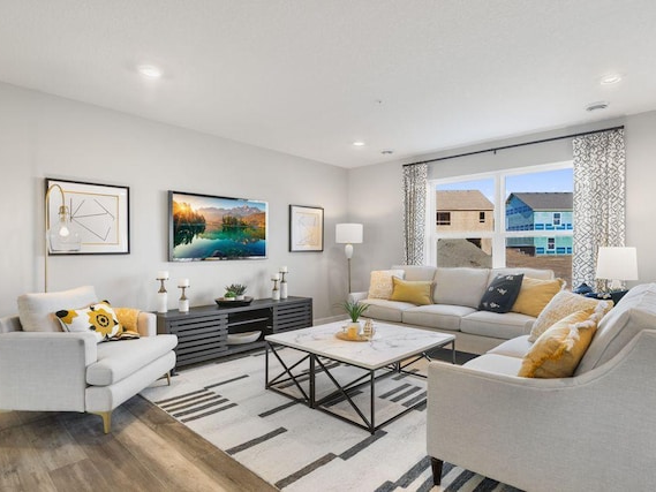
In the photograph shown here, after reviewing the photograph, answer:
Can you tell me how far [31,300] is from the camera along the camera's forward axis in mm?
2641

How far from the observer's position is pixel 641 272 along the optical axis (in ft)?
12.1

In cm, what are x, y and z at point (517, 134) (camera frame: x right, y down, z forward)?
(222, -131, 438)

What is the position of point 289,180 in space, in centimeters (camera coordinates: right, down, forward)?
(-53, -92, 528)

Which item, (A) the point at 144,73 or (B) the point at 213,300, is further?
(B) the point at 213,300

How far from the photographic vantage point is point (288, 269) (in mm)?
5239

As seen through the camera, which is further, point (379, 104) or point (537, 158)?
point (537, 158)

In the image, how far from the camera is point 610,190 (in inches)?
148

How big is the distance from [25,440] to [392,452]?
2217 millimetres

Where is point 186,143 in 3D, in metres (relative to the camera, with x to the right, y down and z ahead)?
(-1.57, -1.14, 4.20)

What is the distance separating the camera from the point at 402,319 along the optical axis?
425cm

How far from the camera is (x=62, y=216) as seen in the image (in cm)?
295

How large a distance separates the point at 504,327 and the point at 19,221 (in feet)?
14.1

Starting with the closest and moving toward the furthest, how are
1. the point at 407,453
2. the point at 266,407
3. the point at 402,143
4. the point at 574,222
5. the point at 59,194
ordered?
the point at 407,453, the point at 266,407, the point at 59,194, the point at 574,222, the point at 402,143

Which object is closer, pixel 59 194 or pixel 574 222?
pixel 59 194

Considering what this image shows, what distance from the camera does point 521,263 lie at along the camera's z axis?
4.65 m

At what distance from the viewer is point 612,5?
6.62 feet

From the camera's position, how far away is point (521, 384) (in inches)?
62.7

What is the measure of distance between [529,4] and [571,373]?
6.24 feet

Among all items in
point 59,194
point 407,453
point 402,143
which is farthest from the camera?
point 402,143

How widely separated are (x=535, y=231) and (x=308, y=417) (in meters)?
3.54

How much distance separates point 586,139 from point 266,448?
4.18 meters

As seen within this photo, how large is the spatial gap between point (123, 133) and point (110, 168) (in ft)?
1.28
